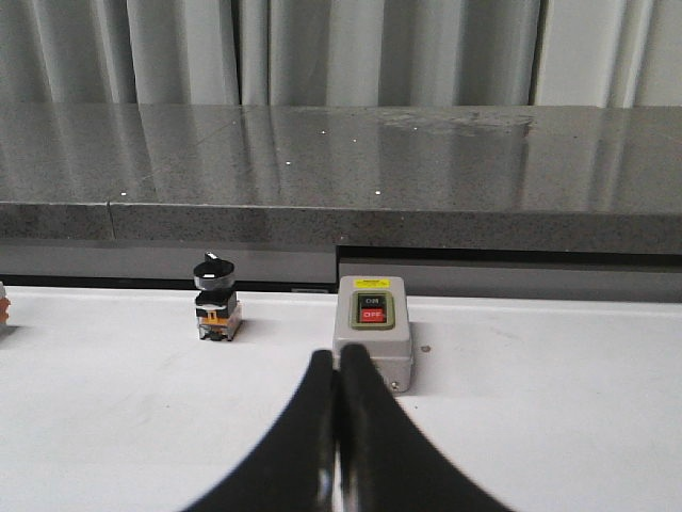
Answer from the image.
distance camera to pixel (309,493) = 2.5 inches
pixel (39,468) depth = 13.2 inches
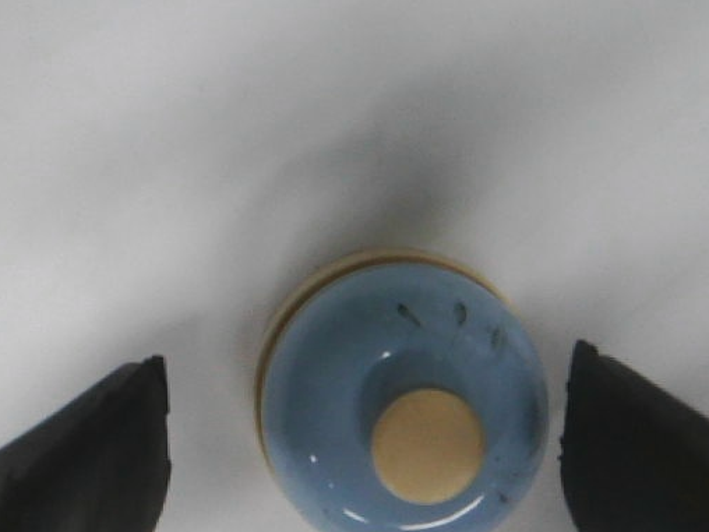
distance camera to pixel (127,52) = 5.9 inches
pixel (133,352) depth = 6.0 inches
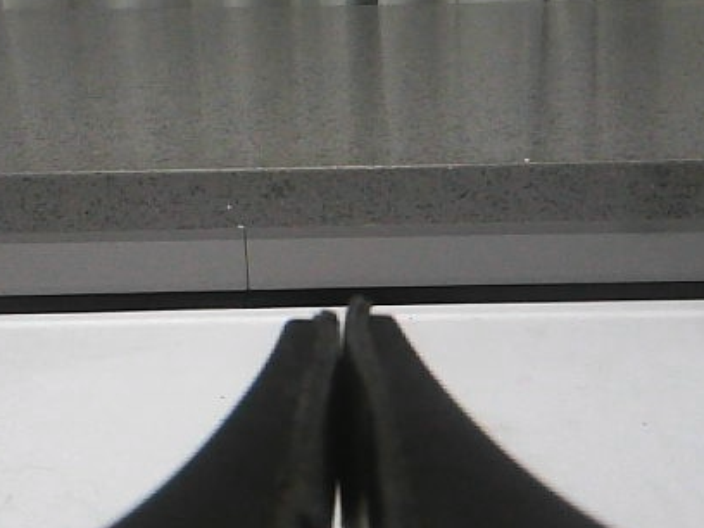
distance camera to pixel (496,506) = 2.9 inches
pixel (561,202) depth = 20.2 inches
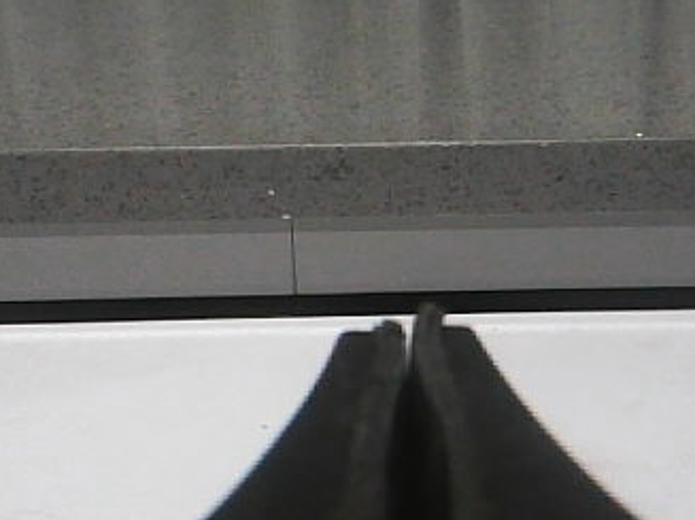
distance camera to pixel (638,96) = 22.0 inches
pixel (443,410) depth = 3.9 inches
